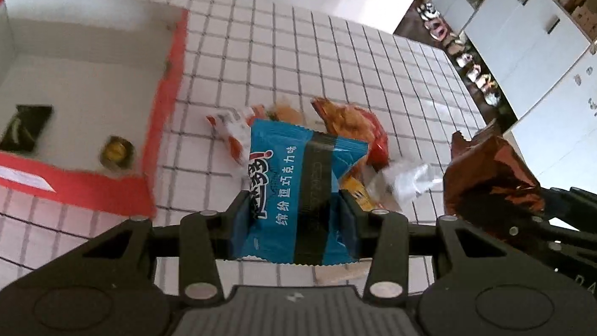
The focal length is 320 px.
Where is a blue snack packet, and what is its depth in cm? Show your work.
Location: (296, 165)
Edges: (293, 263), (310, 130)
Span in pixels = sqrt((310 - 293)^2 + (263 - 130)^2) = 134 px
True span: about 5.7 cm
Depth = focal length * true span / span in pixels = 320 * 5.7 / 134 = 13.6 cm
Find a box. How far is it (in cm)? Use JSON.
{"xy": [104, 61], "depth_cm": 35.1}
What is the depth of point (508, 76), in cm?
185.9
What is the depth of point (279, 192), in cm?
12.6
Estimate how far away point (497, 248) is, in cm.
6.6
